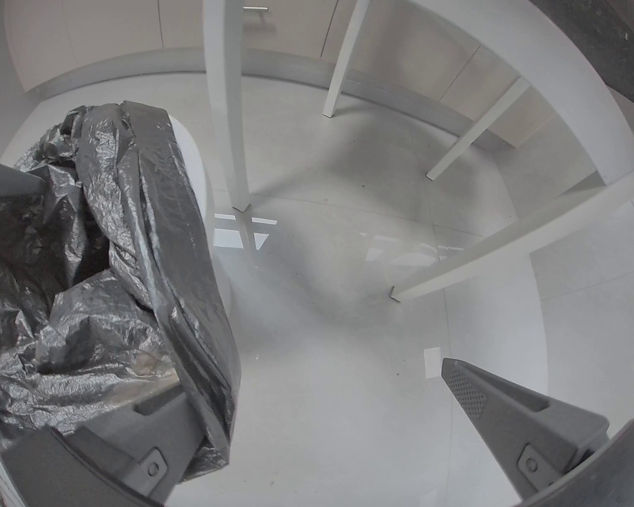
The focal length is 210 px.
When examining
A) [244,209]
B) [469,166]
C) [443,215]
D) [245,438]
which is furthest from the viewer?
[469,166]

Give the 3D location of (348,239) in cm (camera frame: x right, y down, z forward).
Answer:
(5.9, -2.6, 40.3)

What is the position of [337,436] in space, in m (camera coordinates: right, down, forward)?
(0.027, 0.294, 0.276)

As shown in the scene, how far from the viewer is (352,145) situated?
50.0cm

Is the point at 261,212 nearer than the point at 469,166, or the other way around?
the point at 261,212

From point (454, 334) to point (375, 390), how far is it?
21.2 cm

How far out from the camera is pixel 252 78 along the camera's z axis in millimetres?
538

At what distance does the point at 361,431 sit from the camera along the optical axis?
11.20 inches

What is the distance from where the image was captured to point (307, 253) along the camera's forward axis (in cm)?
37.6

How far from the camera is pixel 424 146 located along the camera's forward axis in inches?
22.69

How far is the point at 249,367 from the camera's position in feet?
0.959

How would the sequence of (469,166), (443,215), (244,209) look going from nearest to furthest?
(244,209)
(443,215)
(469,166)

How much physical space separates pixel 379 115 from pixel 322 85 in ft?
0.672

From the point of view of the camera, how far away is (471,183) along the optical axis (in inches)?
22.64

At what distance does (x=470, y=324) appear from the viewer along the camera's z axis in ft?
1.298

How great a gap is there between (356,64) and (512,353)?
889 mm

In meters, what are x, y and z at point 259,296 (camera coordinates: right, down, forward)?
(-0.092, 0.068, 0.334)

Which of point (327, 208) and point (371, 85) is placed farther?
point (371, 85)

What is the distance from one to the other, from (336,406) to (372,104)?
80.7 cm

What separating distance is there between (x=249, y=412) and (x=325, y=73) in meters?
0.819

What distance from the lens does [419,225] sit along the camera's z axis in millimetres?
457

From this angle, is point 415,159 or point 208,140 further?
point 415,159

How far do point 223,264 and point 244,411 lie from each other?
23.3 centimetres
